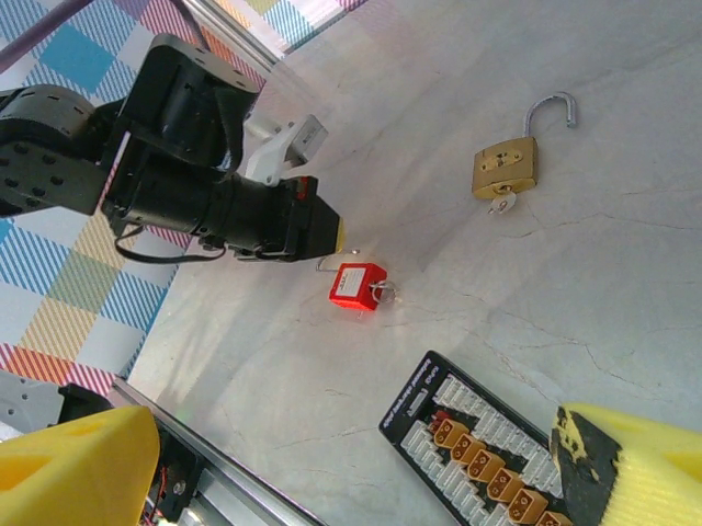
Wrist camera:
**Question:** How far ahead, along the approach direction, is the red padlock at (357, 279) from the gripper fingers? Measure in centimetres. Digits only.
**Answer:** 26.7

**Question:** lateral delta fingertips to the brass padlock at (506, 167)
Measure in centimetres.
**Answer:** 11.7 to the right

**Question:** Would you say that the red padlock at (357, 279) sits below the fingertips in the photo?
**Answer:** no

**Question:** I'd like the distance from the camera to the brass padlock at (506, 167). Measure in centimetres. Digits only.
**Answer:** 32.1

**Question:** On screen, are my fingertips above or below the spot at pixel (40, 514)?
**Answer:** above

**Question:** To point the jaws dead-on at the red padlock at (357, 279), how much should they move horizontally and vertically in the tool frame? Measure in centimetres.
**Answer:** 0.7 to the right, 10.7 down

